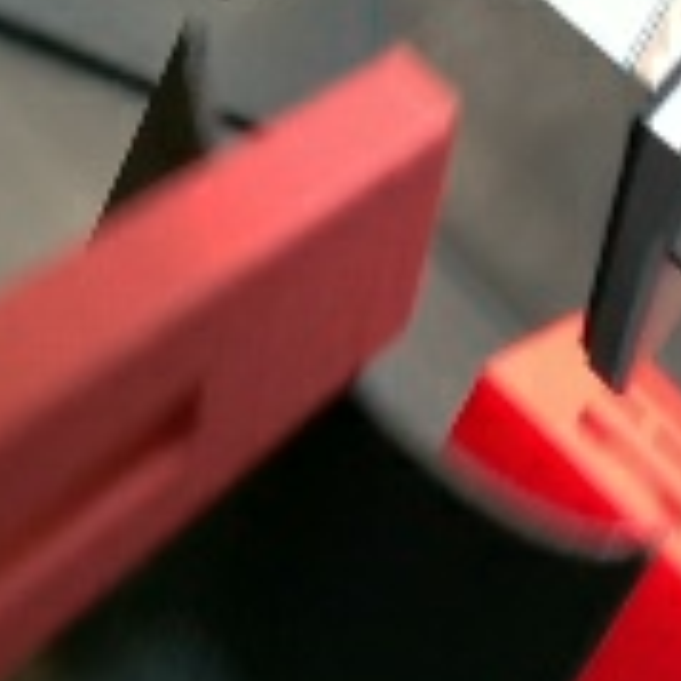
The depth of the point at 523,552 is 146mm.
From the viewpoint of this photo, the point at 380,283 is 149mm away.
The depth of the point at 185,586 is 180mm.
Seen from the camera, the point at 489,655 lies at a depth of 149mm.
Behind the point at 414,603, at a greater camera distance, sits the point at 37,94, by 180mm.
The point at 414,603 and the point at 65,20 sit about 291mm from each other.
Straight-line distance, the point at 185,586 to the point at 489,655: 63mm.
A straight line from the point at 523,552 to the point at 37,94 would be 257mm long.
